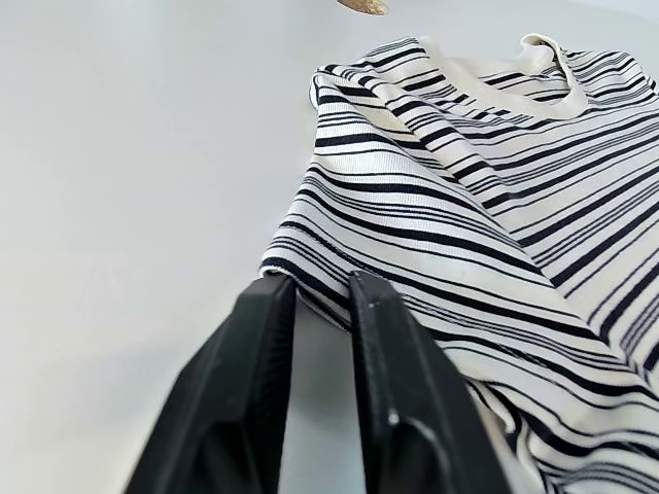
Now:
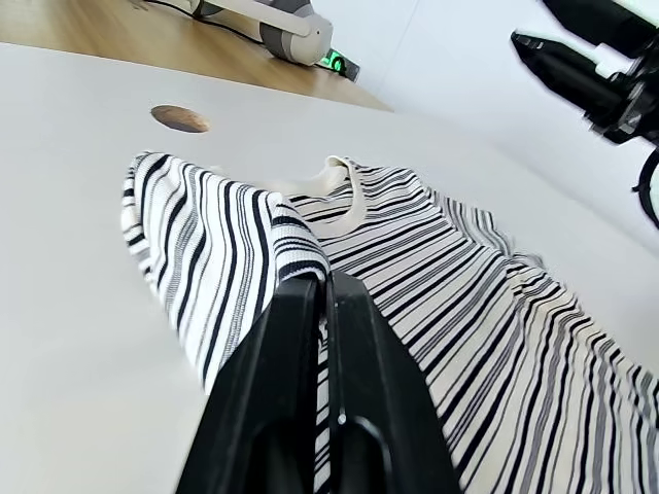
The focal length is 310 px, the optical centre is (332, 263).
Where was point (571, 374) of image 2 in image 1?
out of view
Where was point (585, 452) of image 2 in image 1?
out of view
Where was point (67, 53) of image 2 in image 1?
out of view
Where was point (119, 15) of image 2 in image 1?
out of view
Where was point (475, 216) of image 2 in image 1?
out of view
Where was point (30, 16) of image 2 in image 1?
out of view
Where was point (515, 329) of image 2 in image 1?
out of view
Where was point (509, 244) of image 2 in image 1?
out of view
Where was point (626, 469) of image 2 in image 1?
out of view
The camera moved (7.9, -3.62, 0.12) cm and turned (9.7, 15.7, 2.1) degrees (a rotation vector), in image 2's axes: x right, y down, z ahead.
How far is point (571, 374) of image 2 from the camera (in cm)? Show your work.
Same point in image 1: out of view, so can't triangulate
Estimated depth ~ 22.8 cm
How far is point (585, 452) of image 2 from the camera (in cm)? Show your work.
Same point in image 1: out of view, so can't triangulate
Estimated depth ~ 17.8 cm
